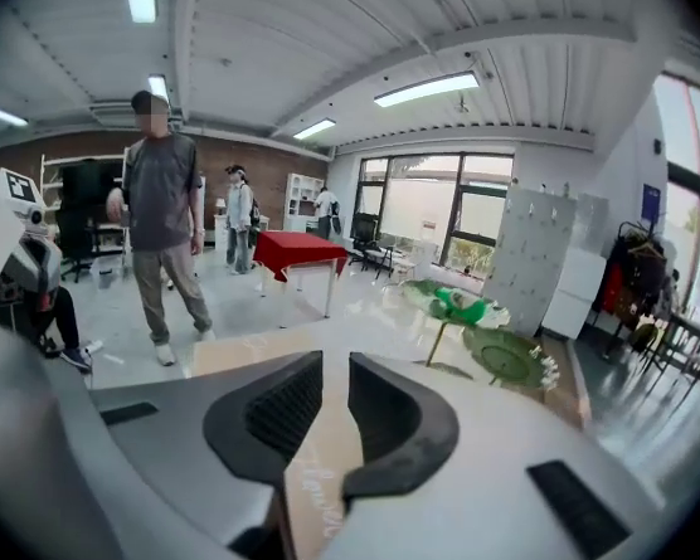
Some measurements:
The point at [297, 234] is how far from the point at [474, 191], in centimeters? 306.8 centimeters
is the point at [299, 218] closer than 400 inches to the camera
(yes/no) Yes
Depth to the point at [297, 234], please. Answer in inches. 82.5 inches
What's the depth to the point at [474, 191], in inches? 111.7 inches
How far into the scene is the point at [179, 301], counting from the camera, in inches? 66.2 inches
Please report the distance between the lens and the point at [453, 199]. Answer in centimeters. 309.4 centimeters
